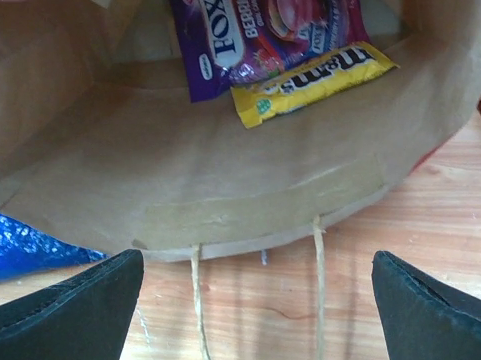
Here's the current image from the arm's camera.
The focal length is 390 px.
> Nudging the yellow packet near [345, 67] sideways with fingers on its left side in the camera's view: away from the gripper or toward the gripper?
away from the gripper
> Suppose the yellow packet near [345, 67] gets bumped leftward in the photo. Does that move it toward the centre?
yes
